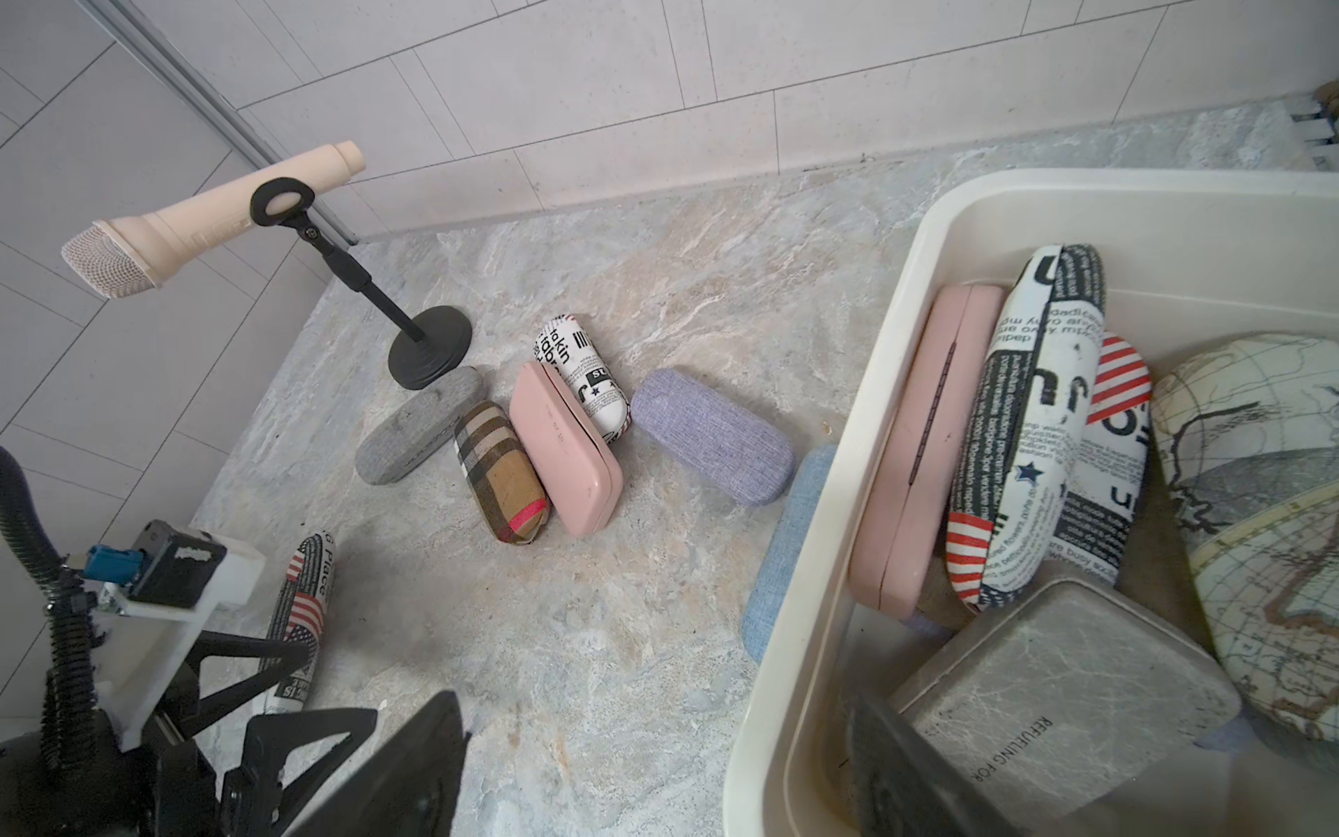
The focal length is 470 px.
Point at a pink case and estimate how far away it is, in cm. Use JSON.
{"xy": [579, 469], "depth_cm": 38.8}
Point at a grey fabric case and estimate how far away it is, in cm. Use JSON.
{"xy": [1071, 690], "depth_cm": 19.0}
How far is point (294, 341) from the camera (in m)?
0.790
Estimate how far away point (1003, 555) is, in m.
0.176
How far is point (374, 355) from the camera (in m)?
0.651
